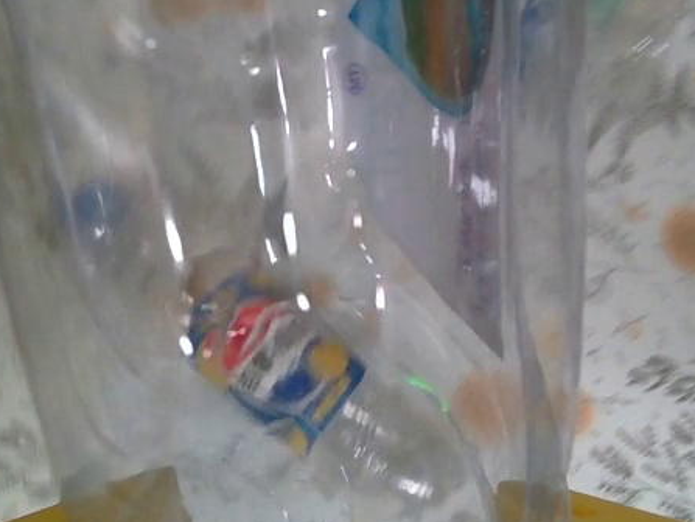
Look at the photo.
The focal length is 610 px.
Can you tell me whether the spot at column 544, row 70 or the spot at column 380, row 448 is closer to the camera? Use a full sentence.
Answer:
Of the spot at column 544, row 70 and the spot at column 380, row 448, the lower depth value goes to the spot at column 380, row 448.
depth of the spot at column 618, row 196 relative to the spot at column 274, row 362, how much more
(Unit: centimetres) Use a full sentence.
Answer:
The camera's distance to the spot at column 618, row 196 is greater than its distance to the spot at column 274, row 362 by 8.6 cm.
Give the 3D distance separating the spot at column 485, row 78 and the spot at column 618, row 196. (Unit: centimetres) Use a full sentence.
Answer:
The real-world distance between the spot at column 485, row 78 and the spot at column 618, row 196 is approximately 11.5 cm.
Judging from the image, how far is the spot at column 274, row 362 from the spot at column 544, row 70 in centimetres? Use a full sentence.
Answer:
The vector from the spot at column 274, row 362 to the spot at column 544, row 70 has a length of 28.1 cm.
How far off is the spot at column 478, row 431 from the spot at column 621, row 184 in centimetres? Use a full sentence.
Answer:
Measured point to point, the spot at column 621, row 184 and the spot at column 478, row 431 are 18.3 cm apart.
